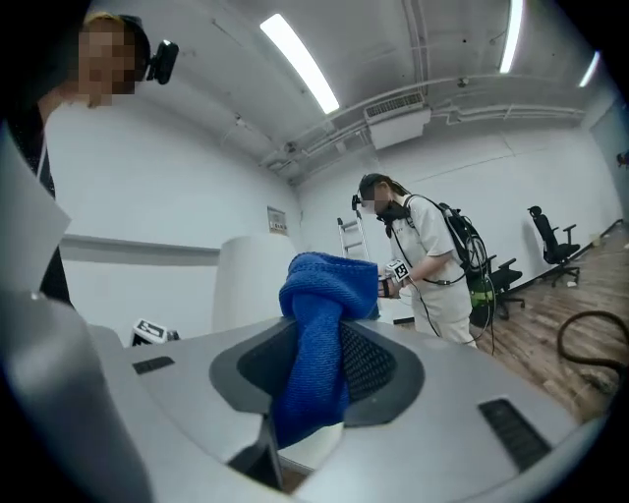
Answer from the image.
How far does the camera sit from the spot at (x=317, y=139)? Answer in metres.
2.26m
Length of the straight line joining the spot at (x=390, y=173) and the spot at (x=450, y=197)? Answer in metres.
1.06m
Tell me how far into the scene the cloth sits, measured from the camera. Answer in metres.
0.08m
